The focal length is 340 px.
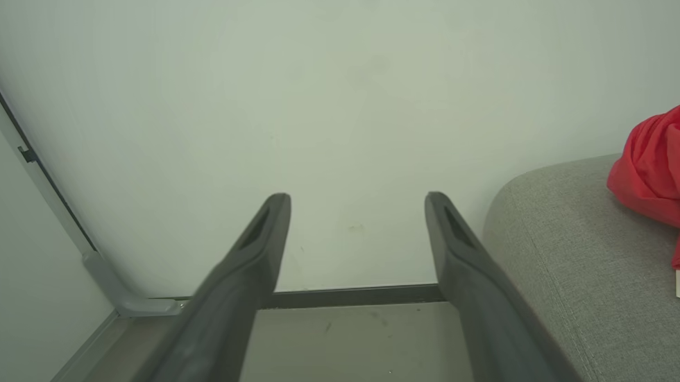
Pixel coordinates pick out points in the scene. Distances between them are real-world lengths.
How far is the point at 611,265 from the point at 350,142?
0.422 metres

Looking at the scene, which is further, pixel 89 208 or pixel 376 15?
pixel 89 208

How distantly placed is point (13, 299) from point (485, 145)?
3.134 ft

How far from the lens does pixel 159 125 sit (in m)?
0.672

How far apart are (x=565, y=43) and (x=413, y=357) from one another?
1.962 ft

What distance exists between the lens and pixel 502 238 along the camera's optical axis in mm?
428

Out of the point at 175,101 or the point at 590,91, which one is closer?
the point at 590,91

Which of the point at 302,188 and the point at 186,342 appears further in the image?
the point at 302,188

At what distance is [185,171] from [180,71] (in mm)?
202

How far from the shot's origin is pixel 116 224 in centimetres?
83.3

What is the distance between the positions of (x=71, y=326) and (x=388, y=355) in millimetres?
719

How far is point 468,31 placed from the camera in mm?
473

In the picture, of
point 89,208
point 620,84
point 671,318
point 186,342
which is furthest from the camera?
point 89,208

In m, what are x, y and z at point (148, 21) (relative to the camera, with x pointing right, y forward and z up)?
(-0.314, 0.577, 0.279)

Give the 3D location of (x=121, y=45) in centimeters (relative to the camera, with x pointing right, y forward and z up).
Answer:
(-37.6, 60.8, 25.2)

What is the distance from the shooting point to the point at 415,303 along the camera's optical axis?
757 millimetres

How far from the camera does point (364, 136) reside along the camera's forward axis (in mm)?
591

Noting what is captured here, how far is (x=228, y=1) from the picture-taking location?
53.2 cm

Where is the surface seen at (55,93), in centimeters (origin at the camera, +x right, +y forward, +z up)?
(-55.3, 68.8, 19.0)

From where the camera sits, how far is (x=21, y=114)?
0.732 meters

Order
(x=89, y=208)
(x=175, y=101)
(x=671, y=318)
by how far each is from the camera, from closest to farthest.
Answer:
(x=671, y=318) → (x=175, y=101) → (x=89, y=208)

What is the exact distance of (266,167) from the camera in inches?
26.28

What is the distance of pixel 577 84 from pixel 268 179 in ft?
1.808
